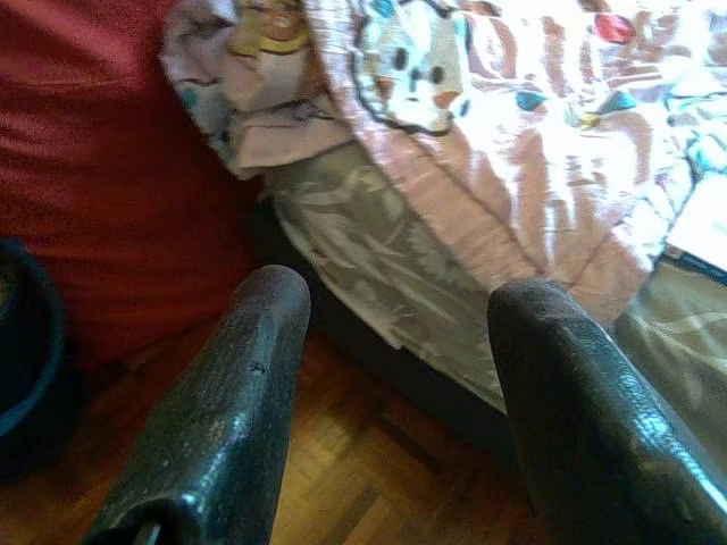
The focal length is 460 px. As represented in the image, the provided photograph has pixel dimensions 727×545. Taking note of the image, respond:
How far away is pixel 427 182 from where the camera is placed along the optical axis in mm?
469

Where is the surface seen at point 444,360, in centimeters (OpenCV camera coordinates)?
(8.9, 10.9, 56.5)

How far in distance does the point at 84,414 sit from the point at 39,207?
1.249 feet

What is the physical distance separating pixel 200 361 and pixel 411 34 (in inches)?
20.84

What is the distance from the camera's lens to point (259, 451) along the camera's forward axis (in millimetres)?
62

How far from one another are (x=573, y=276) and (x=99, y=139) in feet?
1.869

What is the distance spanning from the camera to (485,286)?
434 mm

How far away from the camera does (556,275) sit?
1.333ft

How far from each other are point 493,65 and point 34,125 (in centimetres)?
54.7

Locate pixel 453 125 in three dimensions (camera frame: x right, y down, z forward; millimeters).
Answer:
(87, -158, 487)

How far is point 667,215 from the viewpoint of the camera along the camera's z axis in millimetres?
428

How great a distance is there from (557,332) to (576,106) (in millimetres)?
543

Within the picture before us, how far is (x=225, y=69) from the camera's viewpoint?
1.714 ft

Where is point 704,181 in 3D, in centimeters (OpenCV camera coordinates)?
(34.3, -9.5, 46.8)

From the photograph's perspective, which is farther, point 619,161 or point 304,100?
point 304,100

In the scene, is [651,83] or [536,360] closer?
[536,360]

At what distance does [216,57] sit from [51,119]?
7.90 inches

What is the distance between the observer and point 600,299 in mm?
385

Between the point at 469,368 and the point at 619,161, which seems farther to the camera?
the point at 469,368

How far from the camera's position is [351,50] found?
0.482 meters

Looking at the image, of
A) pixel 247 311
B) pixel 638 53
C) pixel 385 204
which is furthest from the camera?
pixel 638 53

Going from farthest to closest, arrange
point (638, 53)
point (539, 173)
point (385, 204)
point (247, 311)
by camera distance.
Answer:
point (638, 53), point (385, 204), point (539, 173), point (247, 311)

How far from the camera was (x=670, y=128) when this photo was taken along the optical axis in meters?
0.507
